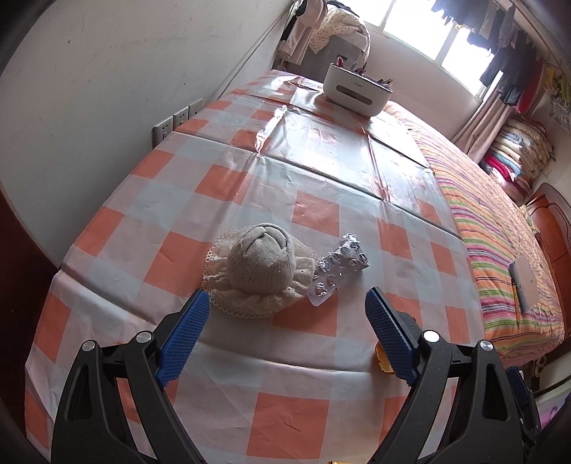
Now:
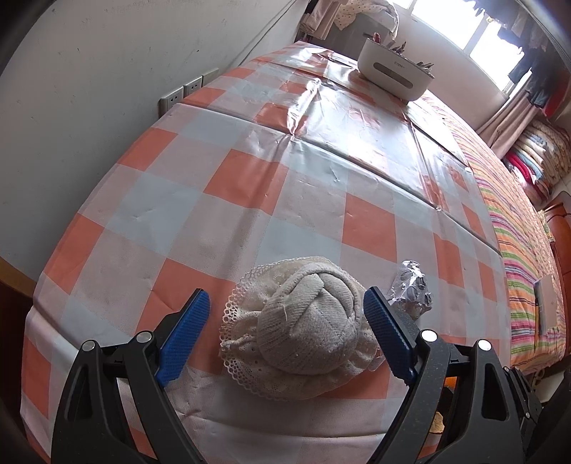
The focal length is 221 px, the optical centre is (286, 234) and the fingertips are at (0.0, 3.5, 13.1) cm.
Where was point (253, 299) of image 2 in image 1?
[226, 249]
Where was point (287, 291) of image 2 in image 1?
[243, 235]
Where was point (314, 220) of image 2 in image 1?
[271, 208]
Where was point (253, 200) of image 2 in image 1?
[228, 196]
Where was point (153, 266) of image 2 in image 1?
[160, 236]
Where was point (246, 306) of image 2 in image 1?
[221, 254]
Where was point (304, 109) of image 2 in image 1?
[270, 132]
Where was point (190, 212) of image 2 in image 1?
[185, 204]
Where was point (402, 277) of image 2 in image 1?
[341, 244]
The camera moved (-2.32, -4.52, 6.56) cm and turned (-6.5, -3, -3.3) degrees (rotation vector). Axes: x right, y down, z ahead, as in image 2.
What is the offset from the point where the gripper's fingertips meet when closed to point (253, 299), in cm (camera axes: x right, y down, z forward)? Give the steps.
In image 1: (226, 249)
Lens distortion: small
Without the rotation = (226, 249) rotated by (6.5, 3, 3.3) degrees = (238, 221)
Parallax in y = 221 - 299 = -78 px
Pixels from centre = 221 - 234 = -13 px
Depth = (focal length * move down - pixels from centre * move ahead) / parallax = (221 * (-4.52) - (-13) * 6.56) / (-78) = (-998.92 - (-85.28)) / (-78) = -913.64 / (-78) = 11.7 cm
Right of the camera: about -1.8 cm
Down from the camera: about 3.6 cm
Offset = (right, down, depth) - fingertips = (-1.8, 3.6, 11.7) - (0.0, 3.5, 13.1) = (-1.8, 0.1, -1.4) cm
Is that point where the fingertips would close? yes
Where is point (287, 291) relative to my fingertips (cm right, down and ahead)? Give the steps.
In image 1: (243, 235)
Lens distortion: small
Without the rotation = (243, 235) rotated by (6.5, 3, 3.3) degrees = (255, 208)
Parallax in y = 208 - 291 = -83 px
Pixels from centre = 208 - 234 = -26 px
Depth = (focal length * move down - pixels from centre * move ahead) / parallax = (221 * (-4.52) - (-26) * 6.56) / (-83) = (-998.92 - (-170.56)) / (-83) = -828.36 / (-83) = 10.0 cm
Right of the camera = (x - centre x) * depth / focal length = (287 - 286) * 10.0 / 221 = 0.0 cm
Down from the camera = (y - centre y) * depth / focal length = (291 - 234) * 10.0 / 221 = 2.6 cm
Offset = (right, down, depth) - fingertips = (0.0, 2.6, 10.0) - (0.0, 3.5, 13.1) = (0.0, -0.9, -3.1) cm
Is that point where the fingertips would close? maybe
